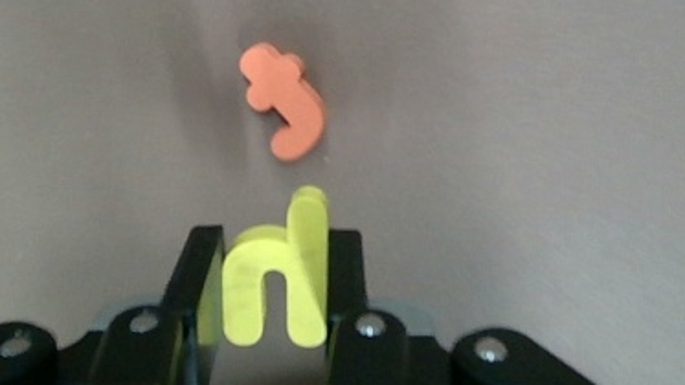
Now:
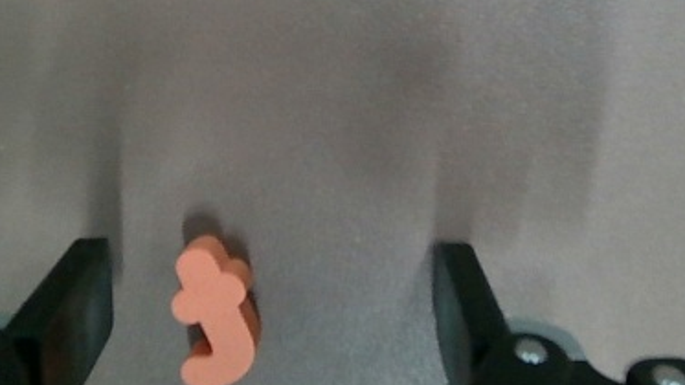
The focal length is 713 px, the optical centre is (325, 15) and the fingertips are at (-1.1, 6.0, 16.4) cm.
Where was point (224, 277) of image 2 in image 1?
[282, 67]
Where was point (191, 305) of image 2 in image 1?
[262, 94]
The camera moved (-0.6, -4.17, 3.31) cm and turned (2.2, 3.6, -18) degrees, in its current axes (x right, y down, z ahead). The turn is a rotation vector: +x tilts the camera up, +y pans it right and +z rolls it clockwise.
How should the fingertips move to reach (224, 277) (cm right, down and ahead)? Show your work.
Match in image 1: (282, 67)
Lens distortion: small
With the camera's turn undone = (282, 67) rotated by (-2.2, -3.6, 18) degrees = (219, 72)
Parallax in y = 72 - 277 = -205 px
Pixels from centre = 72 - 15 = 57 px
Depth = (focal length · move down - pixels from centre · move ahead) / parallax = (713 · (-4.17) - 57 · 3.31) / (-205) = (-2973.21 - 188.67) / (-205) = -3161.88 / (-205) = 15.4 cm
Right of the camera = (x - centre x) · depth / focal length = (224 - 325) · 15.4 / 713 = -2.2 cm
Down from the camera = (y - centre y) · depth / focal length = (277 - 15) · 15.4 / 713 = 5.7 cm
Offset = (right, down, depth) - fingertips = (-2.2, 5.7, 15.4) - (-1.1, 6.0, 16.4) = (-1.1, -0.3, -1.0) cm
Is that point where the fingertips would close? yes
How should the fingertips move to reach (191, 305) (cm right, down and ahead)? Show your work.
Match in image 1: (262, 94)
Lens distortion: small
With the camera's turn undone = (262, 94) rotated by (-2.2, -3.6, 18) degrees = (191, 91)
Parallax in y = 91 - 305 = -214 px
Pixels from centre = 91 - 15 = 76 px
Depth = (focal length · move down - pixels from centre · move ahead) / parallax = (713 · (-4.17) - 76 · 3.31) / (-214) = (-2973.21 - 251.56) / (-214) = -3224.77 / (-214) = 15.1 cm
Right of the camera = (x - centre x) · depth / focal length = (191 - 325) · 15.1 / 713 = -2.8 cm
Down from the camera = (y - centre y) · depth / focal length = (305 - 15) · 15.1 / 713 = 6.1 cm
Offset = (right, down, depth) - fingertips = (-2.8, 6.1, 15.1) - (-1.1, 6.0, 16.4) = (-1.7, 0.1, -1.3) cm
Is that point where the fingertips would close? yes
